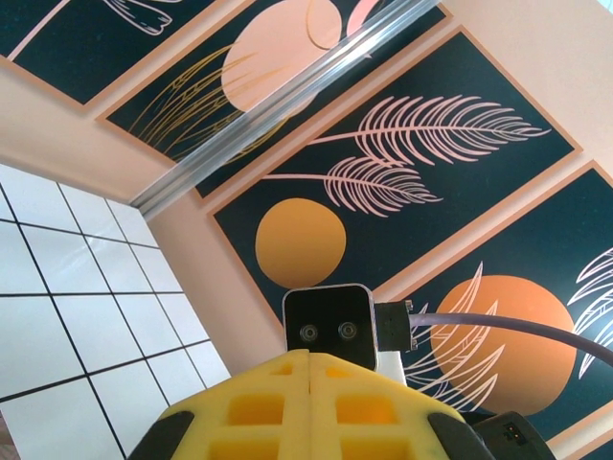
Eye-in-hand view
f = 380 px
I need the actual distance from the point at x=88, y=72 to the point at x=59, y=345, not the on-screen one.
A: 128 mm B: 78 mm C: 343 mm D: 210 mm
C
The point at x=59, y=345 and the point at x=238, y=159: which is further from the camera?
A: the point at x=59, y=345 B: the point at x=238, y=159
B
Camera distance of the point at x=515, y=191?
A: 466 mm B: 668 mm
B
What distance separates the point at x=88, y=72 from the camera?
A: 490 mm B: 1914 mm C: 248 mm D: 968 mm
A
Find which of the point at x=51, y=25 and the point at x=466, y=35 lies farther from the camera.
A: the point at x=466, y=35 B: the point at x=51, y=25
A
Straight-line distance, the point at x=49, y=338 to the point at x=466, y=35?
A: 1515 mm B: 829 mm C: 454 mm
B
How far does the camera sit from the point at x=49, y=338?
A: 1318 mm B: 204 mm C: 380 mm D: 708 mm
C
